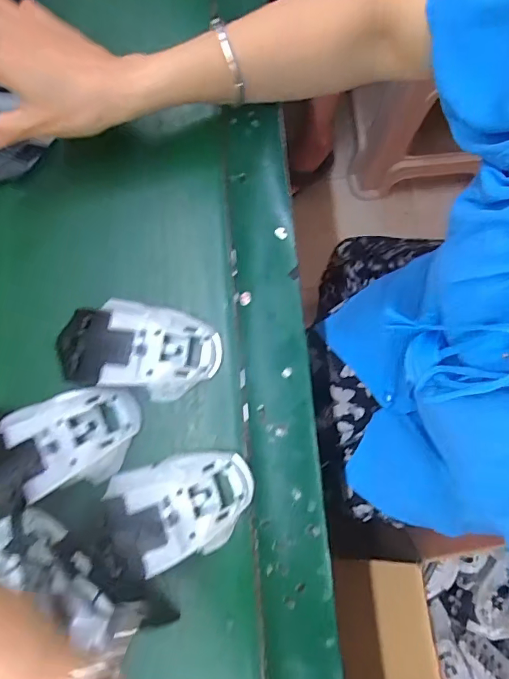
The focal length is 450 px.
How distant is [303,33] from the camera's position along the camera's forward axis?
0.307 meters

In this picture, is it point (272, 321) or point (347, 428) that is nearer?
point (272, 321)

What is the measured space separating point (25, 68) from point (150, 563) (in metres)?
0.336

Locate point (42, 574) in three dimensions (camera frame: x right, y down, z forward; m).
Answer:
(-0.126, 0.140, 0.300)

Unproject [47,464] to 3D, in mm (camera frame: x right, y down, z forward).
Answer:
(-135, 80, 320)

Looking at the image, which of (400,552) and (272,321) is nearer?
(272,321)

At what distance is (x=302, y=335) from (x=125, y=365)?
0.432ft

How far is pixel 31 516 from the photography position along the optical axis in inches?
13.11

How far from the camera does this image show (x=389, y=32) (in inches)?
12.06

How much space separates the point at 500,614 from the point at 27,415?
779 millimetres

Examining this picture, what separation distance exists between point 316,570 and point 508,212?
273 mm

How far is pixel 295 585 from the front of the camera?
0.334m

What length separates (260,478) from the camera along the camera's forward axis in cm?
34.4

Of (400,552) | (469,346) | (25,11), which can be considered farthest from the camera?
(400,552)

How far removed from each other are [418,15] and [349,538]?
2.183 ft

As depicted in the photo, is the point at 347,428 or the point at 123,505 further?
the point at 347,428

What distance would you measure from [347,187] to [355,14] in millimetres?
908

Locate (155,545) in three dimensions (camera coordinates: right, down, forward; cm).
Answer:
(-6.1, 13.0, 31.1)

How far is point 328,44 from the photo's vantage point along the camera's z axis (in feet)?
1.019

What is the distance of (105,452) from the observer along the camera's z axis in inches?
13.03

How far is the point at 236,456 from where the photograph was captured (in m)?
0.341

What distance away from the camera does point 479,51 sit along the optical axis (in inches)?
8.76

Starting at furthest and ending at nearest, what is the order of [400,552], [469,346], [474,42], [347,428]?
[400,552] > [347,428] > [469,346] > [474,42]
